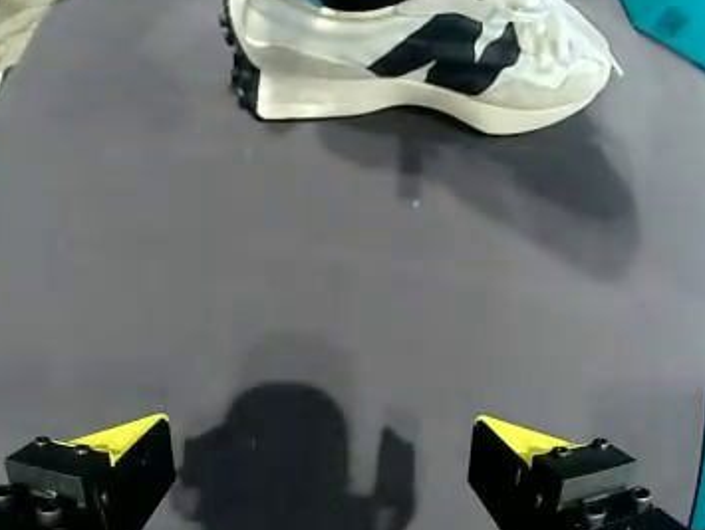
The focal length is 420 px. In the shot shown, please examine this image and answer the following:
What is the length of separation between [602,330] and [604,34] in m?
0.326

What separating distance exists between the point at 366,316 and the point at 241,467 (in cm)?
11.1

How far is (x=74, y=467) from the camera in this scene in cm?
5.8

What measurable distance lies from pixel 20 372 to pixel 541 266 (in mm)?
346

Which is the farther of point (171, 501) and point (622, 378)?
point (622, 378)

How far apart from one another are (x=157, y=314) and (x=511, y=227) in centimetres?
22.7

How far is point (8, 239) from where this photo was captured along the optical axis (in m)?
0.219

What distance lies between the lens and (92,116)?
0.823 feet

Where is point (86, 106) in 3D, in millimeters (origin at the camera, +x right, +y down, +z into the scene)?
(-199, -122, 253)

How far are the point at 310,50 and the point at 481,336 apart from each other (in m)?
0.192

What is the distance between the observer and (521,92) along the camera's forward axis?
0.812ft

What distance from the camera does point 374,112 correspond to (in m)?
0.273

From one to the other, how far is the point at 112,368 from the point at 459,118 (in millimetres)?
276

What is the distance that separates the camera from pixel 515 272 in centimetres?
25.3

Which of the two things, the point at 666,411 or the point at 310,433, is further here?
the point at 666,411

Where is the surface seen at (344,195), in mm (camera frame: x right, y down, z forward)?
(-5, -43, 254)

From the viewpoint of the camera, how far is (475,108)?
26.1cm

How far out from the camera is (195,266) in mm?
231

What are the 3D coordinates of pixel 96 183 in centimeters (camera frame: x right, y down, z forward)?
(-17.0, -5.5, 23.8)

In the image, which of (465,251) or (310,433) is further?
(465,251)

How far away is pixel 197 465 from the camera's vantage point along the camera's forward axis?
201 mm
